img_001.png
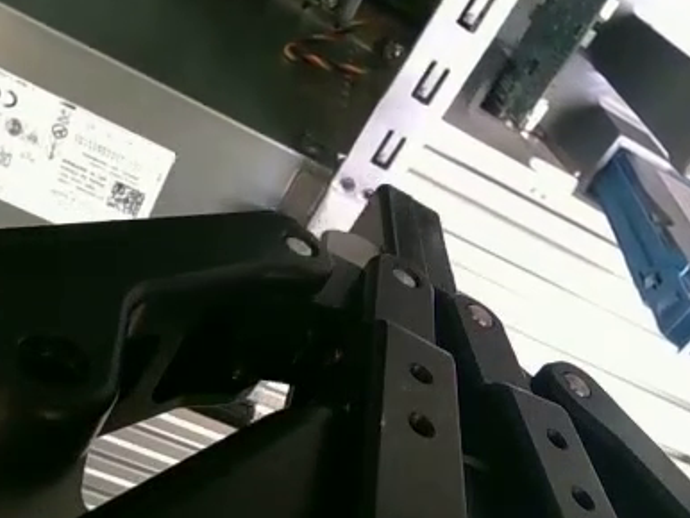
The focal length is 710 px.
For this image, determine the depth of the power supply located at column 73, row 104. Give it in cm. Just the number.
21

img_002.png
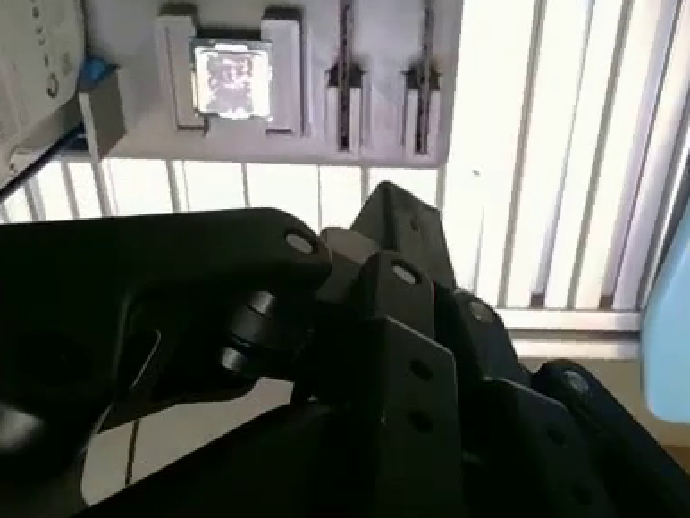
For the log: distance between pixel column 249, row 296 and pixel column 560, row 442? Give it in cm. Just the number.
5

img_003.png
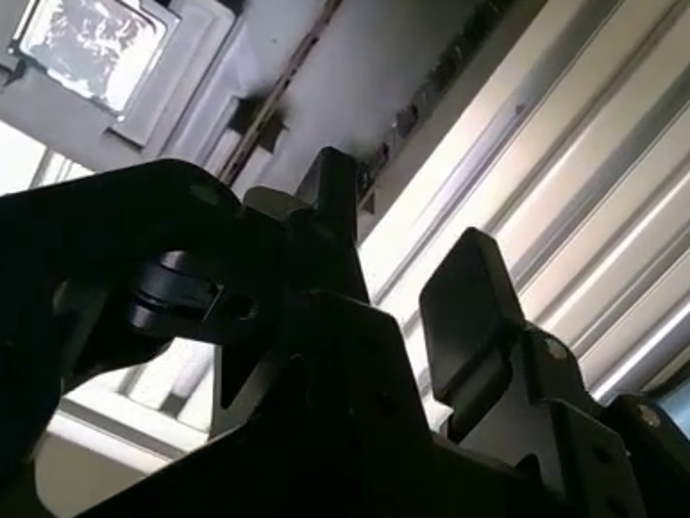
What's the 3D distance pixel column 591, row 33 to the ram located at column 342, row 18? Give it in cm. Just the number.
8

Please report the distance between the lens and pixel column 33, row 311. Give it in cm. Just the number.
8

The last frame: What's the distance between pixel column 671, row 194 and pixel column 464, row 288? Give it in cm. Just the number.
14

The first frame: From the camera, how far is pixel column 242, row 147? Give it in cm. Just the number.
21

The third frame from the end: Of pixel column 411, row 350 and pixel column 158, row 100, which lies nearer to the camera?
pixel column 411, row 350

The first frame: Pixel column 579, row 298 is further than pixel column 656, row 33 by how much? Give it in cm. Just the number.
13

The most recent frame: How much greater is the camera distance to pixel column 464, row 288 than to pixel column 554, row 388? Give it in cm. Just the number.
3

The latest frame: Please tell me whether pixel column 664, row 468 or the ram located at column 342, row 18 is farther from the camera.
ram located at column 342, row 18

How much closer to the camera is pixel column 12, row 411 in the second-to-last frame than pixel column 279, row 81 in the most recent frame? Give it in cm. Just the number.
15

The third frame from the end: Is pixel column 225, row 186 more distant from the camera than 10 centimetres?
yes

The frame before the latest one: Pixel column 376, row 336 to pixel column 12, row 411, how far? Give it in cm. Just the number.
5

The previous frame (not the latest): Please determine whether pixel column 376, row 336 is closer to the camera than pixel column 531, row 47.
yes

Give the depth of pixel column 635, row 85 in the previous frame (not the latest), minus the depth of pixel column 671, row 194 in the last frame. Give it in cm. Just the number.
10

